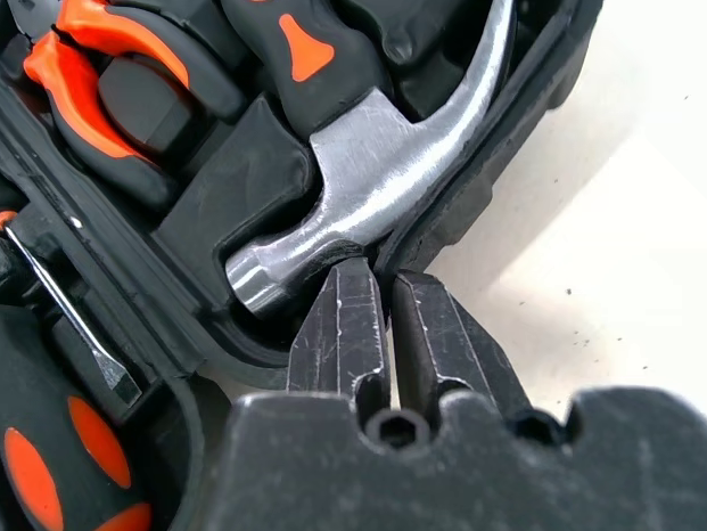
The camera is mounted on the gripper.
1. How far is the spot at pixel column 312, row 315 from me, looking through this camera?
78 millimetres from the camera.
2. The spot at pixel column 574, row 438: more than 80 millimetres from the lens or not? Write 1 for yes and 0 for no.
0
3. How far into the scene is the spot at pixel column 371, row 485, counting from the camera?
I'd say 42 millimetres.
4. Is it more than 70 millimetres from the camera to the spot at pixel column 450, row 68? Write 1 for yes and 0 for no.
1
5. For the log: distance between the spot at pixel column 224, row 410 and the spot at pixel column 293, row 26?
111 millimetres or so.
